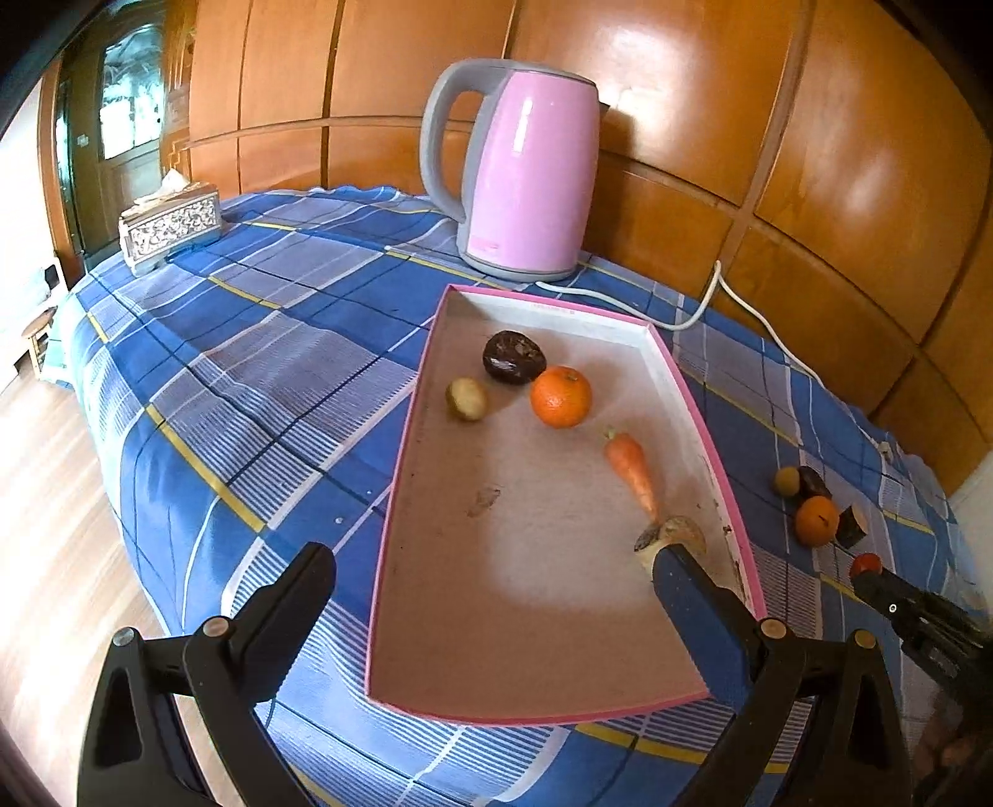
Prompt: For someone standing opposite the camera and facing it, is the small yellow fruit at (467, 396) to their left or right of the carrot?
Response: right

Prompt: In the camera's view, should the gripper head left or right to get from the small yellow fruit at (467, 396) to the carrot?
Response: right

